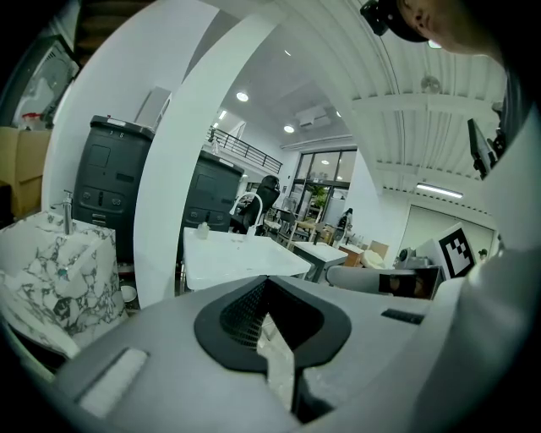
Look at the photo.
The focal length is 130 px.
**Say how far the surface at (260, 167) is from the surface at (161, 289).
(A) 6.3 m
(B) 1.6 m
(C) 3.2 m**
A

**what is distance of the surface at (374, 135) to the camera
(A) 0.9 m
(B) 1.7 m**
B

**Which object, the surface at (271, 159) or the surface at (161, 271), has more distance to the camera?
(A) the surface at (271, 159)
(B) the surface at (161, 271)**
A

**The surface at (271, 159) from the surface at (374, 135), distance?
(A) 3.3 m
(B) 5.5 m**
B

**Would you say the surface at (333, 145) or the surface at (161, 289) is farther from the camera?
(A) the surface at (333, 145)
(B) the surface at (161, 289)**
A

